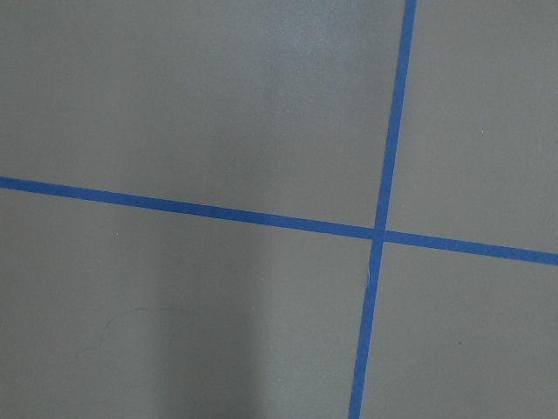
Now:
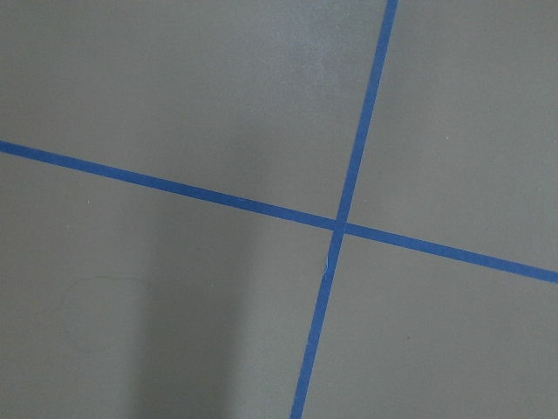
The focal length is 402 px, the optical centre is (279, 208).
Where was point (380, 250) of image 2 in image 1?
[423, 255]
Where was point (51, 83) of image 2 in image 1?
[66, 115]
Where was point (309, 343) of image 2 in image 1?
[358, 358]
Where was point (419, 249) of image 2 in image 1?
[464, 250]
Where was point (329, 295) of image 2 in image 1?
[374, 307]
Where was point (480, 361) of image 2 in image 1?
[537, 360]
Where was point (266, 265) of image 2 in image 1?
[306, 282]
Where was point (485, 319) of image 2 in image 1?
[538, 316]
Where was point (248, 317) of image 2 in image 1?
[292, 337]
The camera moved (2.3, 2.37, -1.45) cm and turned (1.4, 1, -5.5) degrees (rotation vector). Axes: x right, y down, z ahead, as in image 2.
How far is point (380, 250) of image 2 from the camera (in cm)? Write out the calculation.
Same point in image 1: (423, 255)
Lens distortion: small
With the camera's turn undone = (423, 255) rotated by (-1.4, -1, 5.5) degrees = (410, 278)
Disparity in x = 410 - 380 = 30 px
Pixels from centre = 410 - 279 = 131 px
Depth = (focal length * move right - pixels from centre * move ahead) / disparity = (402 * 2.3 - 131 * (-1.45)) / 30 = (924.6 - (-189.95)) / 30 = 1114.55 / 30 = 37.2 cm
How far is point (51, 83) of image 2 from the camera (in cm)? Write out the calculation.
Same point in image 1: (66, 115)
Lens distortion: small
With the camera's turn undone = (66, 115) rotated by (-1.4, -1, 5.5) degrees = (68, 104)
Disparity in y = 104 - 83 = 21 px
Pixels from centre = 104 - 208 = -104 px
Depth = (focal length * move down - pixels from centre * move ahead) / disparity = (402 * 2.37 - (-104) * (-1.45)) / 21 = (952.74 - 150.8) / 21 = 801.94 / 21 = 38.2 cm
